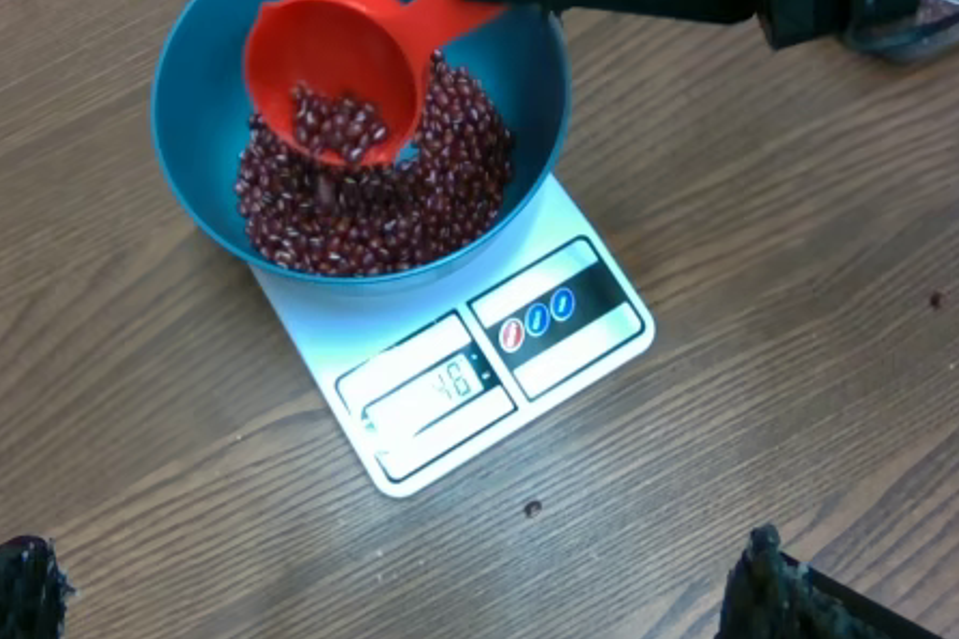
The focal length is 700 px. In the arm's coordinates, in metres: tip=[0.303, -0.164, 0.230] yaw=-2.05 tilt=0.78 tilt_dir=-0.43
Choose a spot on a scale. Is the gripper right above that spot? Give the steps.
Scale: pixel (330, 345)
Where the gripper would land: (424, 568)
Gap right in the picture: about -0.044 m
Gap up in the picture: about 0.099 m
Picture right, in the arm's axes = (cos(yaw), sin(yaw)) = (cos(-2.05), sin(-2.05)) = (-0.461, -0.887)
Picture up, in the arm's axes = (-sin(yaw), cos(yaw)) = (0.887, -0.461)
Move = gap right * picture right + gap up * picture up = -0.044 * (-0.461, -0.887) + 0.099 * (0.887, -0.461) = (0.108, -0.007) m
Goal = tip + move = (0.303, -0.164) + (0.108, -0.007) = (0.411, -0.171) m
Length of the move = sqrt(0.108^2 + (-0.007)^2) = 0.108 m
Lined up (within 0.02 m)? 0.108 >= 0.02, so no
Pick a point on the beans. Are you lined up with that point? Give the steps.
Beans: pixel (433, 199)
Where the gripper would land: (424, 568)
Gap right in the picture: about 0.005 m
Gap up in the picture: about 0.157 m
Picture right, in the arm's axes = (cos(yaw), sin(yaw)) = (cos(-2.05), sin(-2.05)) = (-0.461, -0.887)
Picture up, in the arm's axes = (-sin(yaw), cos(yaw)) = (0.887, -0.461)
Move = gap right * picture right + gap up * picture up = 0.005 * (-0.461, -0.887) + 0.157 * (0.887, -0.461) = (0.137, -0.077) m
Goal = tip + move = (0.303, -0.164) + (0.137, -0.077) = (0.440, -0.241) m
Length of the move = sqrt(0.137^2 + (-0.077)^2) = 0.157 m
Lined up (within 0.02 m)? 0.157 >= 0.02, so no
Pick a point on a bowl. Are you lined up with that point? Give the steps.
Bowl: pixel (196, 74)
Where the gripper would land: (424, 568)
Gap right in the picture: about -0.096 m
Gap up in the picture: about 0.202 m
Picture right, in the arm's axes = (cos(yaw), sin(yaw)) = (cos(-2.05), sin(-2.05)) = (-0.461, -0.887)
Picture up, in the arm's axes = (-sin(yaw), cos(yaw)) = (0.887, -0.461)
Move = gap right * picture right + gap up * picture up = -0.096 * (-0.461, -0.887) + 0.202 * (0.887, -0.461) = (0.223, -0.008) m
Goal = tip + move = (0.303, -0.164) + (0.223, -0.008) = (0.526, -0.172) m
Length of the move = sqrt(0.223^2 + (-0.008)^2) = 0.223 m
Lined up (within 0.02 m)? 0.223 >= 0.02, so no
